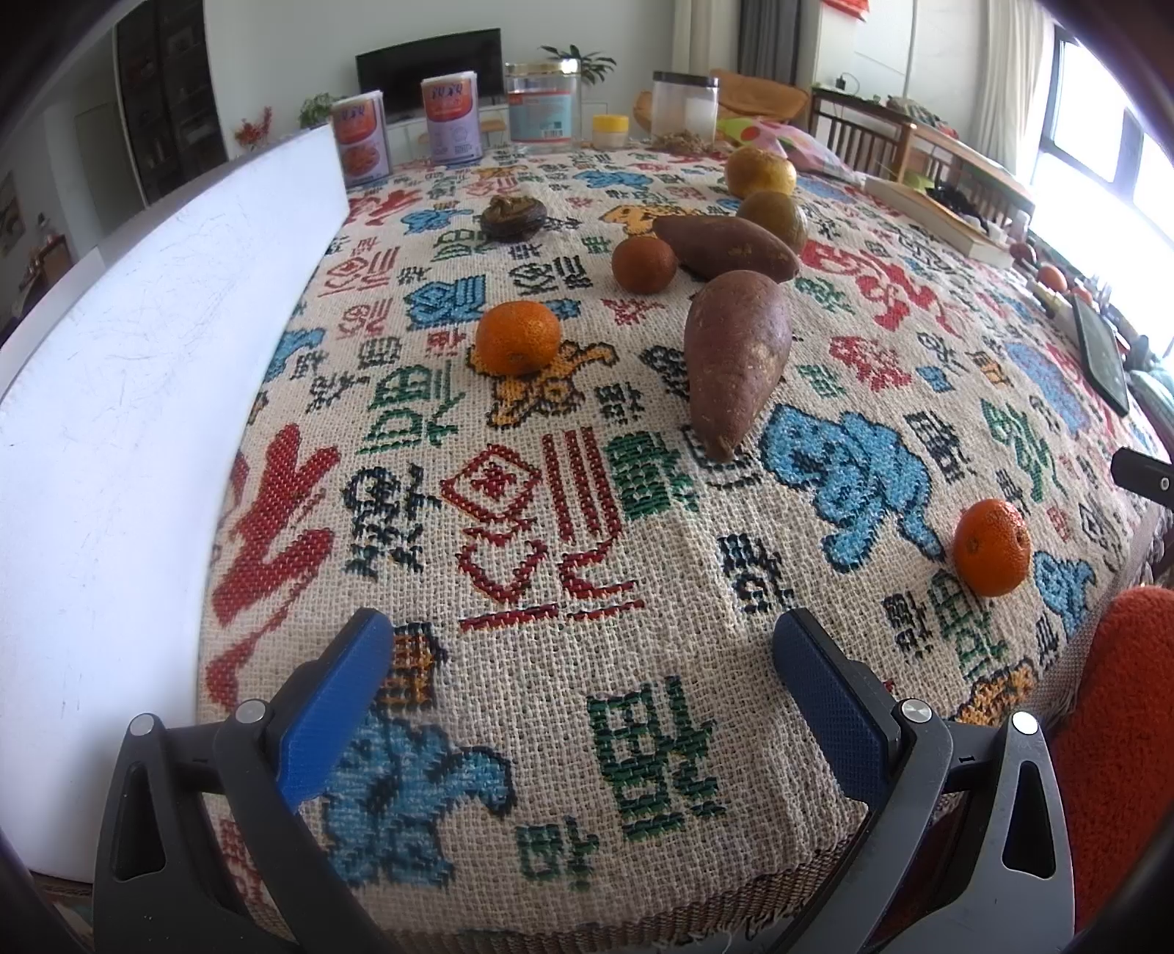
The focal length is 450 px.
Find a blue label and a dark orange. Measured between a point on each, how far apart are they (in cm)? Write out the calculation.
Blue label: pixel (541, 105), depth ≈ 38.5 cm
Dark orange: pixel (519, 339), depth ≈ 15.9 cm
Gap in the image plane ≈ 38.6 cm
Depth gap = 38.5 - 15.9 = 22.6 cm
Straight-line distance = √(gap in the image plane² + depth gap²) = √(38.6² + 22.6²) = 44.7 cm
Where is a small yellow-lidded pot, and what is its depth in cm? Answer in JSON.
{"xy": [611, 130], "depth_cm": 43.4}
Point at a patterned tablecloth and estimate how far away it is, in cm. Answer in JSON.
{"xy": [661, 514], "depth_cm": 13.1}
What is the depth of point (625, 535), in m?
0.129
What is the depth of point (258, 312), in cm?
17.4
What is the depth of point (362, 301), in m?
0.219
